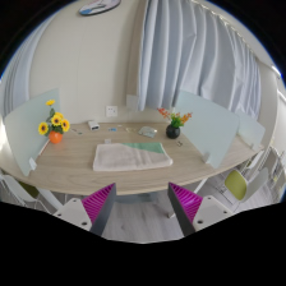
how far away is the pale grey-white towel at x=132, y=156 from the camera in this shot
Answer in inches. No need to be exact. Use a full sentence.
The estimated depth of the pale grey-white towel at x=132, y=156 from the camera is 21 inches.
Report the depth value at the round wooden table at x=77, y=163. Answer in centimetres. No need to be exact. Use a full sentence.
In camera coordinates, the round wooden table at x=77, y=163 has a depth of 46 centimetres.
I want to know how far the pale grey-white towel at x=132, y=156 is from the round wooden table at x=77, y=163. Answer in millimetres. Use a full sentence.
Measured in 3D, the distance from the pale grey-white towel at x=132, y=156 to the round wooden table at x=77, y=163 is 272 millimetres.
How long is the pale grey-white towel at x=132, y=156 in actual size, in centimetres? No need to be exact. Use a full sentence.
Measured end to end, the pale grey-white towel at x=132, y=156 is approximately 37 centimetres.
